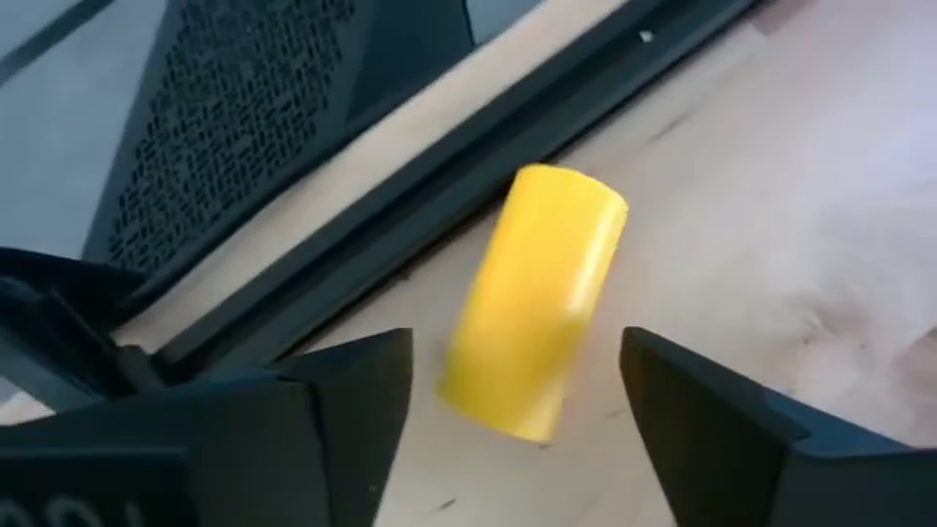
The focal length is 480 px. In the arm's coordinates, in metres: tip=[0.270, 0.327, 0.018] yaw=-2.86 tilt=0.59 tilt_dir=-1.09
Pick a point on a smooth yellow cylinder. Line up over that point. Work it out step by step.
Smooth yellow cylinder: pixel (532, 300)
Spot straight below the gripper: (517, 351)
Offset right in the picture ≈ 0.004 m
Offset up in the picture ≈ 0.011 m
Picture right, in the arm's axes = (cos(yaw), sin(yaw)) = (cos(-2.86), sin(-2.86)) = (-0.961, -0.278)
Picture up, in the arm's axes = (-sin(yaw), cos(yaw)) = (0.278, -0.961)
Move = offset right * picture right + offset up * picture up = 0.004 * (-0.961, -0.278) + 0.011 * (0.278, -0.961) = (-0.001, -0.012) m
Target = tip + move = (0.270, 0.327) + (-0.001, -0.012) = (0.269, 0.315) m
Distance to move = sqrt((-0.001)^2 + (-0.012)^2) = 0.012 m
Lined up before the move (within 0.02 m)? 0.012 < 0.02, so yes
